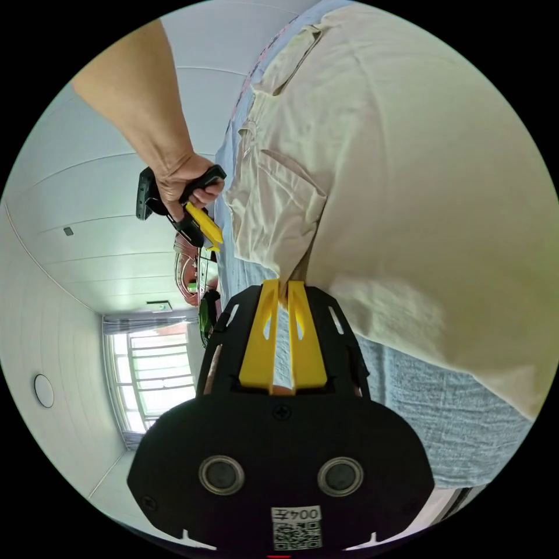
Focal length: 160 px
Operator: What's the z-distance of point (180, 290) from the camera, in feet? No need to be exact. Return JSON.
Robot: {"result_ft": 9}
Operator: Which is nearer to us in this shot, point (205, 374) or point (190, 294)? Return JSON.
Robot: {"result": "point (205, 374)"}
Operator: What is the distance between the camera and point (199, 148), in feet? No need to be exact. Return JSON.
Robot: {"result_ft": 3}
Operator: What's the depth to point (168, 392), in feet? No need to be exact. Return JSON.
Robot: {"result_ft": 10}
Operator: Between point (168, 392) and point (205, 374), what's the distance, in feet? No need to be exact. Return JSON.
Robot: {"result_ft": 15}
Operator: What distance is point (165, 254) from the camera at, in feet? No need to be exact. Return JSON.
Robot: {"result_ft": 6}
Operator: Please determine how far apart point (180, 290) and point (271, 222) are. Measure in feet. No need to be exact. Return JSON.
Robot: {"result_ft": 10}
